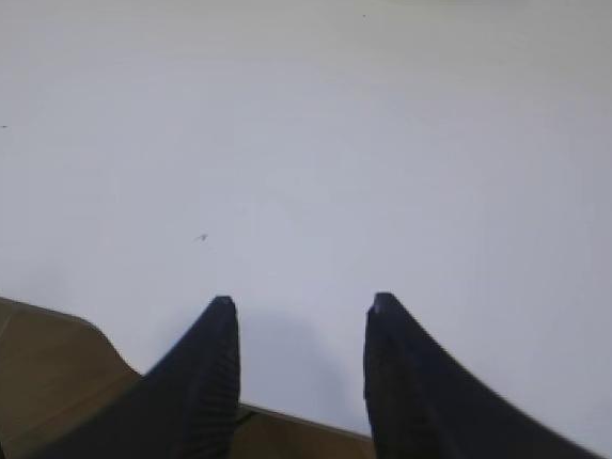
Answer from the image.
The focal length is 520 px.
Prompt: Distance of the surface at (189,133) from the lens?
A) 40.4cm
B) 82.0cm
C) 166.8cm
D) 19.8cm
Response: A

Prompt: From where this photo was taken, how far away is the surface at (135,343)?
A) 32.7cm
B) 59.0cm
Response: A

Prompt: How far away from the viewer does the surface at (507,381) sit?
A) 31.5cm
B) 57.4cm
C) 17.3cm
D) 9.5cm
Response: A

Prompt: Of the surface at (374,147) and the surface at (223,24), which sits deeper in the scene?
A) the surface at (223,24)
B) the surface at (374,147)
Response: A

Prompt: what is distance of the surface at (611,68) to the camera
A) 128.6cm
B) 25.4cm
C) 74.8cm
D) 43.6cm
Response: D

Prompt: I want to know how far the surface at (543,35) is from the camera.
A) 28.3cm
B) 45.6cm
Response: B

